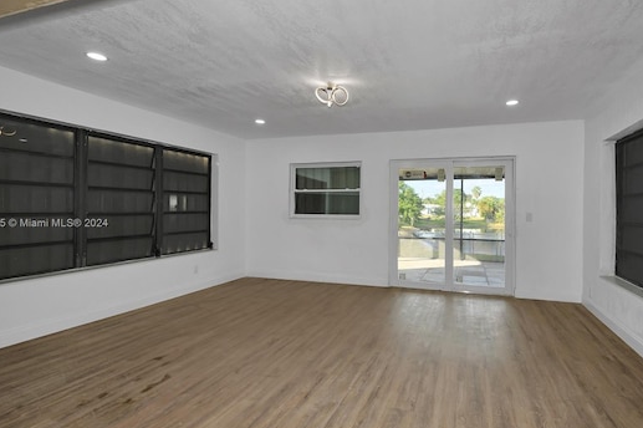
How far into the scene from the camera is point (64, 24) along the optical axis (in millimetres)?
2742

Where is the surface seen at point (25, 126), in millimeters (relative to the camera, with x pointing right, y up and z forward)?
(-3158, 933, 3977)

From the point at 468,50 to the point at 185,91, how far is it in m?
3.13

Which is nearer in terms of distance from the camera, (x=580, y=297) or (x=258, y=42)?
(x=258, y=42)

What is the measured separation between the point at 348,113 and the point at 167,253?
3568mm

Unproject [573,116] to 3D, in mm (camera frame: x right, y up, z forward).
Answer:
(3632, 1397, 4703)

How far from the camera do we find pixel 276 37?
9.15 ft

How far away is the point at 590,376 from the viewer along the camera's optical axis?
2.63 m

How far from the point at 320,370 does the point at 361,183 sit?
3958 mm

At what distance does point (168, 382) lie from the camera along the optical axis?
2.76 meters

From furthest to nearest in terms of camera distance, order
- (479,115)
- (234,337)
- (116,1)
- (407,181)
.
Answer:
(407,181) > (479,115) > (234,337) > (116,1)

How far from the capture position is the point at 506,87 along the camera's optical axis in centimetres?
368

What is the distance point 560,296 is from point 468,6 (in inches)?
183

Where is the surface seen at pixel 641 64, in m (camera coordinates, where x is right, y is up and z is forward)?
(2.88, 1.35, 2.92)

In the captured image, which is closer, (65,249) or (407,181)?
(65,249)

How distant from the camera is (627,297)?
3331mm

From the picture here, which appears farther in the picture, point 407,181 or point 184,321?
point 407,181

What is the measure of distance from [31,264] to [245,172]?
384 centimetres

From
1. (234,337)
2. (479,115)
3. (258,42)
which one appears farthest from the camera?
(479,115)

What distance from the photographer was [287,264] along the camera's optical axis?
22.6 feet

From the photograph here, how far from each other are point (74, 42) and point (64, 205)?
6.79ft

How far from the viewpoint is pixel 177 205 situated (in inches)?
230

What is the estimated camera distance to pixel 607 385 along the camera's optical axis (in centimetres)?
248
